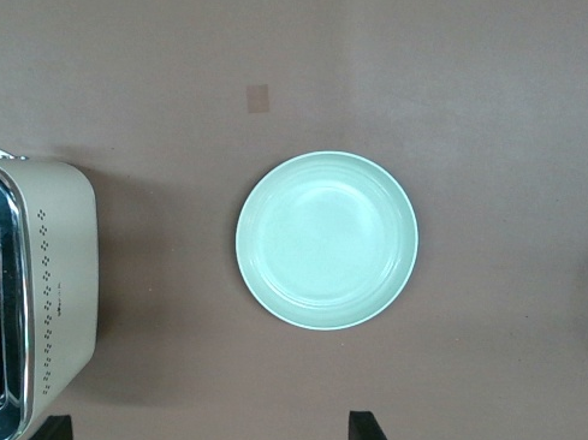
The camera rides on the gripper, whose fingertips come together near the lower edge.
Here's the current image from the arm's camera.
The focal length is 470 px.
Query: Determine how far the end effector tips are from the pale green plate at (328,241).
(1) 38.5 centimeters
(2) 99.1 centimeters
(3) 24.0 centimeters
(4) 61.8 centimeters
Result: (1)
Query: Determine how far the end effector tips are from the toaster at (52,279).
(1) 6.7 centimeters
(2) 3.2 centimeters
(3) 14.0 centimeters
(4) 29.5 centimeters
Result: (4)
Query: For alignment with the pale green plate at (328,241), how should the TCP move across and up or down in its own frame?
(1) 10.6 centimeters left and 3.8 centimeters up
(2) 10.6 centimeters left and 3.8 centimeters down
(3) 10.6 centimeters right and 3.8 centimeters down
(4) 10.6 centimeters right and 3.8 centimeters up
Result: (4)
